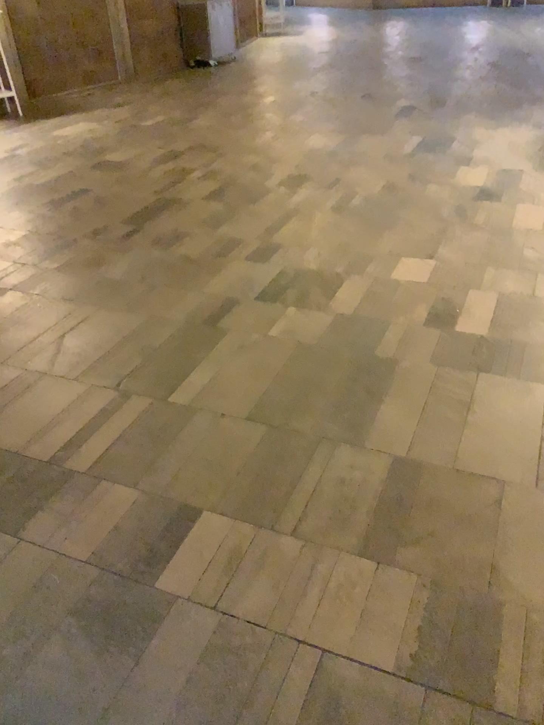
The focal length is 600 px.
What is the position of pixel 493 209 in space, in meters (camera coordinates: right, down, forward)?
(1.47, -0.96, 4.00)

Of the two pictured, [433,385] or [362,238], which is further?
[362,238]

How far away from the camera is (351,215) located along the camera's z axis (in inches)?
160

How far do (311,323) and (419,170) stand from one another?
243 centimetres

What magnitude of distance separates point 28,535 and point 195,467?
1.85ft

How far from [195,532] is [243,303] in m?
1.49

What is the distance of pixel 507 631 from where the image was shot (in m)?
1.51

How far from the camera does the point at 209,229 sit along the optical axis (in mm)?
3986

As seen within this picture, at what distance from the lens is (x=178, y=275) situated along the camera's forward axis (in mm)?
3434

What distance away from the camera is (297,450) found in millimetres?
2141

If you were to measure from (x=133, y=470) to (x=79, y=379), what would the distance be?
68 centimetres

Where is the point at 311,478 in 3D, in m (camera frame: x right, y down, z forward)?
(0.14, 0.42, 2.03)

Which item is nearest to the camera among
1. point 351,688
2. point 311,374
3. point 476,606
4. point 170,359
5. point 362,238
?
point 351,688

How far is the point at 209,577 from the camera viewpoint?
5.59 ft

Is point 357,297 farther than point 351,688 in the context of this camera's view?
Yes

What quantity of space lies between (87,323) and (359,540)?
185 cm

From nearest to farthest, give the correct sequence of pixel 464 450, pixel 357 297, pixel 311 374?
pixel 464 450, pixel 311 374, pixel 357 297

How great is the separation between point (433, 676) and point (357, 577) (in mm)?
323

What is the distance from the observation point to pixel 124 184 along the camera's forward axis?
4.91 metres

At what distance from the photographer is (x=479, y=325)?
2.77 m

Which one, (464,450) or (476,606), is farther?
(464,450)

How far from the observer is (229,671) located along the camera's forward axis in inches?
57.9

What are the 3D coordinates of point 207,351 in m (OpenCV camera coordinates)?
(-0.29, -0.02, 2.72)
